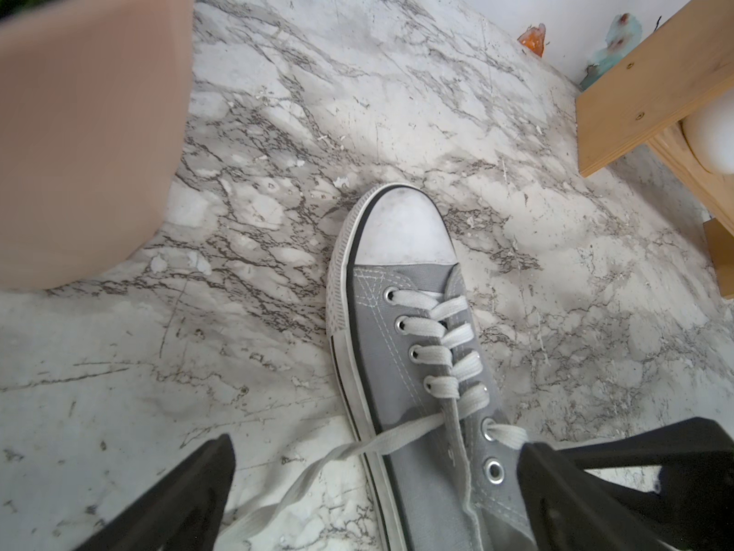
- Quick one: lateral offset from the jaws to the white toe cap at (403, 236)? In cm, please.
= 1.5 to the right
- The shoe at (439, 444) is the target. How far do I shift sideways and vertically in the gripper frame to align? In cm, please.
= 2.8 to the right / 3.0 down
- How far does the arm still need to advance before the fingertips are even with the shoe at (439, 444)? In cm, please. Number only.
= 2.6
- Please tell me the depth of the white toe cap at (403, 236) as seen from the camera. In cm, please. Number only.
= 16.1
